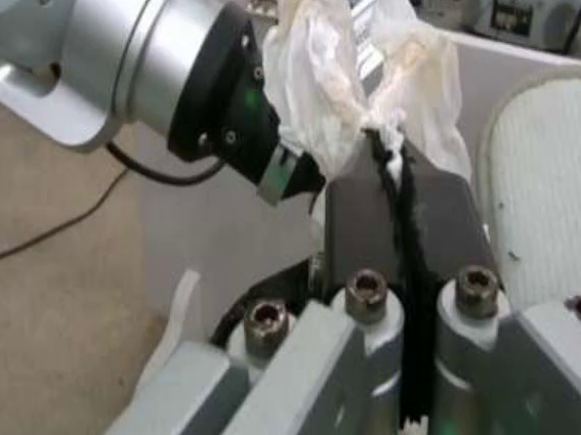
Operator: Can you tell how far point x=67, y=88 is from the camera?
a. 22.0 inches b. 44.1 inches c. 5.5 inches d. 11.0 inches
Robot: d
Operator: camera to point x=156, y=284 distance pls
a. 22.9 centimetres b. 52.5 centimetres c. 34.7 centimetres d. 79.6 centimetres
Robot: d
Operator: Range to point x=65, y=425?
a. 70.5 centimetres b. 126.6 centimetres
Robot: a
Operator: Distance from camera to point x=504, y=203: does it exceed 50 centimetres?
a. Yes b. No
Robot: b
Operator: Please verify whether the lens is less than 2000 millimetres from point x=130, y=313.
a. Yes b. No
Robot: a
